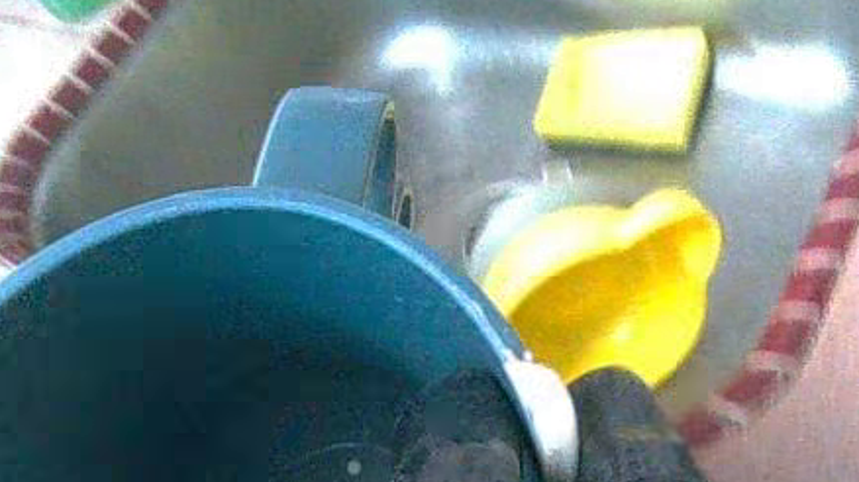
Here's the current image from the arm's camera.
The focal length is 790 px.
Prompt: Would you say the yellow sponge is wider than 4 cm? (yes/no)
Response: Yes.

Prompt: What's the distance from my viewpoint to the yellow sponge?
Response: 45.6 cm.

